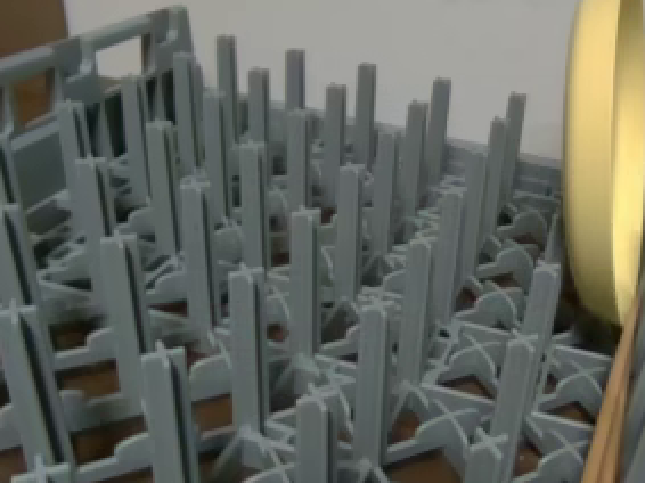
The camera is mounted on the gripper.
Estimate depth: pixel <30, 301>. Report lengths in centimeters. Tell me briefly.
Approximately 34.5 cm.
Estimate, in the real 3D scene, the distance from pixel <425, 194> to pixel <525, 224>. Report lengths in centimeters. Tell me briefly.
Approximately 7.7 cm.
Pixel <215, 174> or pixel <623, 203>, farther from camera? Answer in a sentence.
It's pixel <215, 174>.
distance camera pixel <525, 224>
Report lengths in centimeters. Tell me briefly.
About 48.4 cm from the camera.
